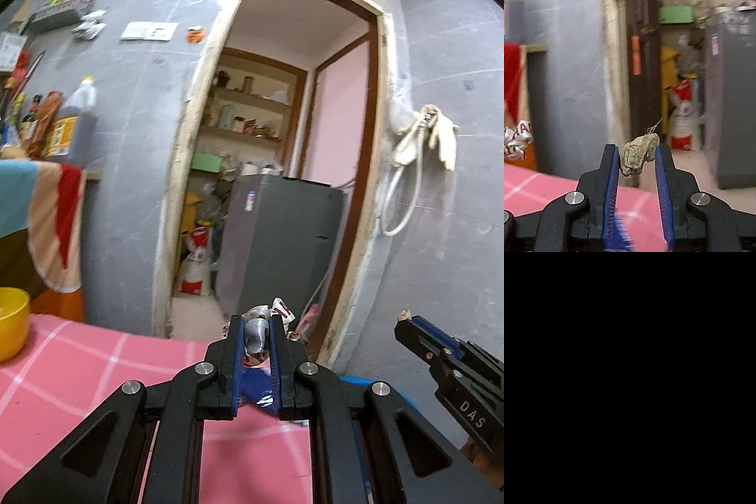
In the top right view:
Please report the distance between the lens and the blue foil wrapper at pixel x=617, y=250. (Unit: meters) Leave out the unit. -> 0.221
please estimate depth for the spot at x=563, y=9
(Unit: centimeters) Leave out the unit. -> 69.3
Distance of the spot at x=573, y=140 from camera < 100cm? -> yes
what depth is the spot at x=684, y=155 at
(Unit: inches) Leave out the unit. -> 62.1
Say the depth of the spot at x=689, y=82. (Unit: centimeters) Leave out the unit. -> 157.6
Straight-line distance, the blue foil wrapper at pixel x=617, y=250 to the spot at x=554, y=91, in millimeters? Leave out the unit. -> 656
